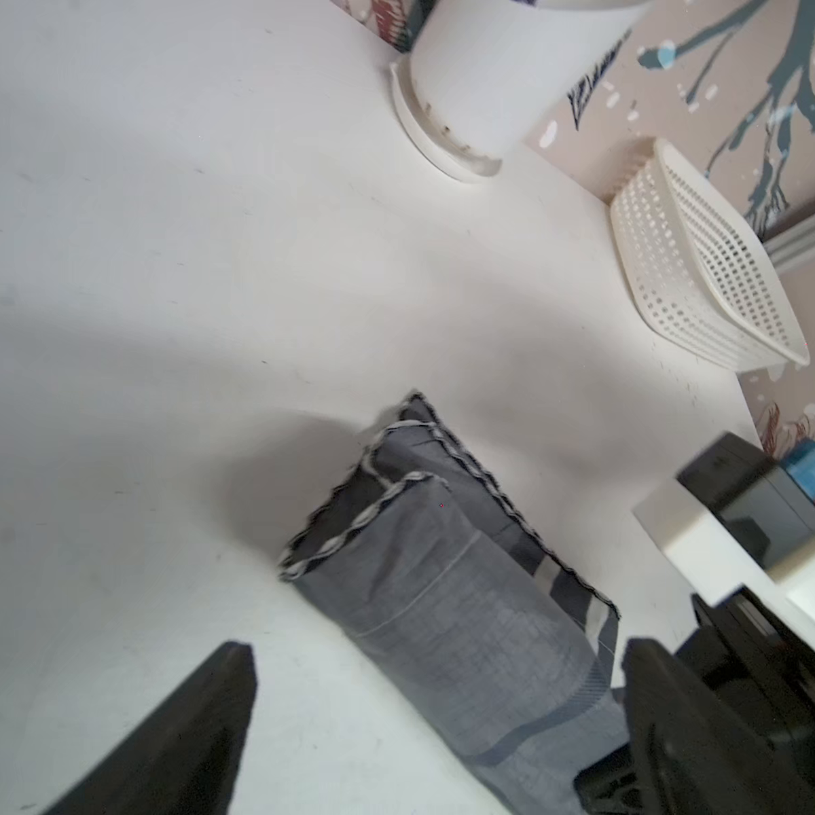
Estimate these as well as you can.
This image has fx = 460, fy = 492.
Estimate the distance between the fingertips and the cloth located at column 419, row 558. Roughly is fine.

7 centimetres.

